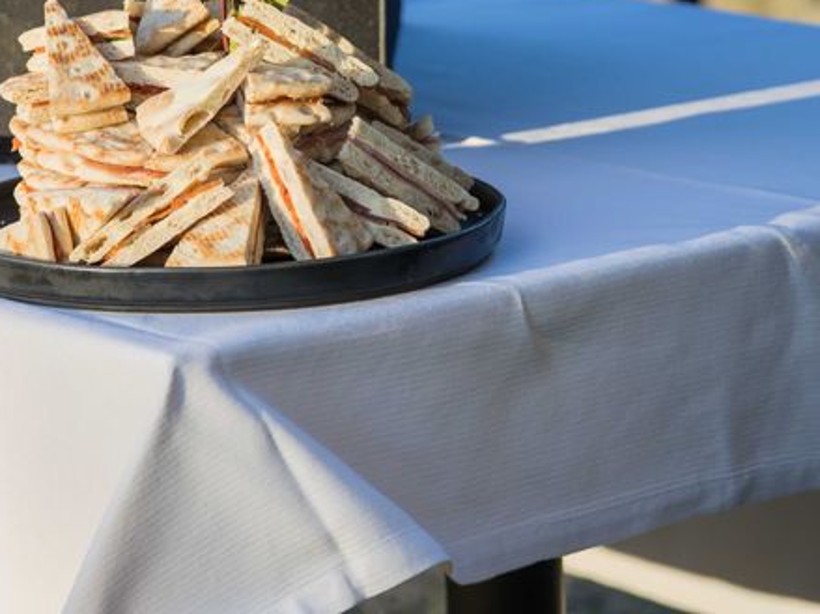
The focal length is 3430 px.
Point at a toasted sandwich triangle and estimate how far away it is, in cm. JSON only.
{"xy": [77, 68], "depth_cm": 213.9}
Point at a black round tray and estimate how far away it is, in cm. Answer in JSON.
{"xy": [197, 280], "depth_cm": 206.1}
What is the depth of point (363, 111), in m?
2.22
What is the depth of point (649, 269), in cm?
217.6
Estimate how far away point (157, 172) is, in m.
2.11
